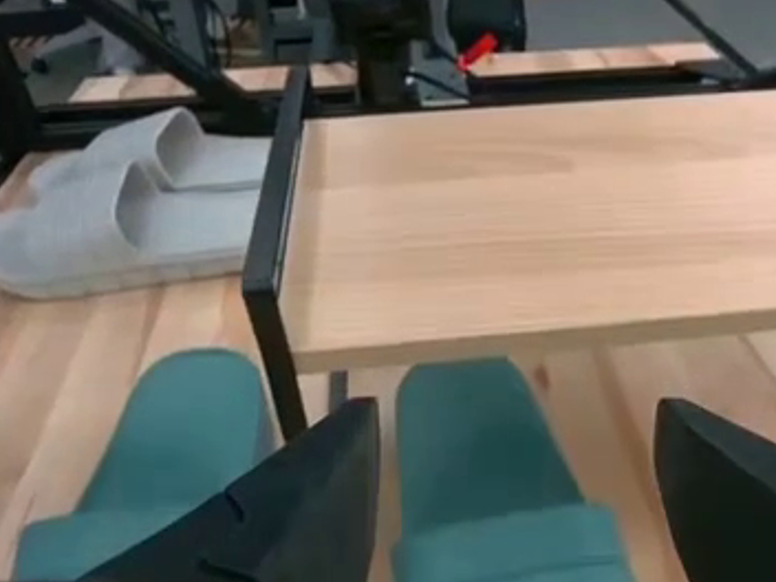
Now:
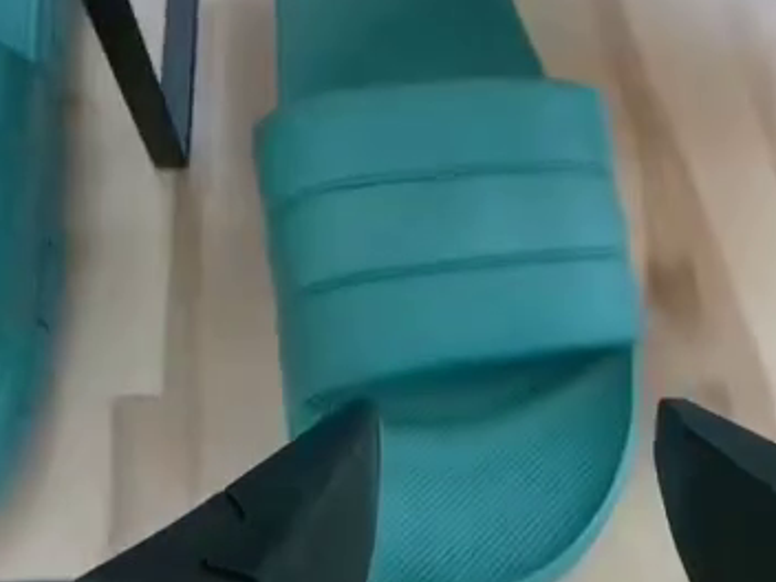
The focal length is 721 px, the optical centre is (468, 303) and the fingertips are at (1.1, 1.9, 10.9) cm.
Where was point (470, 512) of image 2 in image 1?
out of view
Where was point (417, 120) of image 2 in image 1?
[492, 540]
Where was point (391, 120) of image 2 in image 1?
[475, 542]
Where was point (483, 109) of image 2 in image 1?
[535, 528]
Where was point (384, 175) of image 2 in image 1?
[473, 578]
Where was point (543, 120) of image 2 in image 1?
[575, 532]
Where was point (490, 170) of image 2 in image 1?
[543, 569]
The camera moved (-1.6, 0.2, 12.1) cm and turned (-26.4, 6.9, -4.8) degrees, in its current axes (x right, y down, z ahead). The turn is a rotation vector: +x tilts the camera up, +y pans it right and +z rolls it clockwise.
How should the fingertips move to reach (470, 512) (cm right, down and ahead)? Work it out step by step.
Same point in image 1: out of view, so can't triangulate
Depth ≈ 18.7 cm
Right of the camera = (x - centre x) * depth / focal length = (470 - 468) * 18.7 / 721 = 0.1 cm
Down from the camera = (y - centre y) * depth / focal length = (512 - 303) * 18.7 / 721 = 5.4 cm
From the fingertips = (right, down, depth) - fingertips = (0.1, 5.4, 18.7) - (1.1, 1.9, 10.9) = (-1.0, 3.5, 7.8) cm
Is that point where the fingertips would close? no
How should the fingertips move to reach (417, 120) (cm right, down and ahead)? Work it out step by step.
Same point in image 1: (492, 540)
Lens distortion: small
Without the rotation = (492, 540) rotated by (26.4, -6.9, 4.8) degrees = (399, 197)
Disparity in y = 197 - 120 = 77 px
Pixels from centre = 197 - 303 = -106 px
Depth = (focal length * move down - pixels from centre * move ahead) / disparity = (721 * 0.2 - (-106) * 12.1) / 77 = (144.2 - (-1282.6)) / 77 = 1426.8 / 77 = 18.5 cm
Right of the camera = (x - centre x) * depth / focal length = (417 - 468) * 18.5 / 721 = -1.3 cm
Down from the camera = (y - centre y) * depth / focal length = (120 - 303) * 18.5 / 721 = -4.7 cm
From the fingertips = (right, down, depth) - fingertips = (-1.3, -4.7, 18.5) - (1.1, 1.9, 10.9) = (-2.4, -6.6, 7.6) cm
Is that point where the fingertips would close? no
